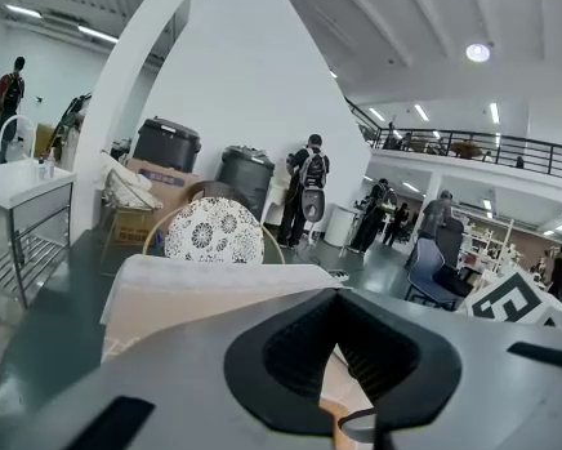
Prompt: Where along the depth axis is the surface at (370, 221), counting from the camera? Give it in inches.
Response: ~110.1 in.

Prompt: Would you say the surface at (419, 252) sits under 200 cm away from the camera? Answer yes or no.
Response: Yes.

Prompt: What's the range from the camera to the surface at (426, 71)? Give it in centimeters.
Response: ~362.2 cm.

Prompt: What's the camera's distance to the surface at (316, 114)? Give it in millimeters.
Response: ~2732 mm.

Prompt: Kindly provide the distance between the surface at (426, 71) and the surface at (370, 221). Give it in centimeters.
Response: ~536.8 cm.

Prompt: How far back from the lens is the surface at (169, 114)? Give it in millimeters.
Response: ~2011 mm.

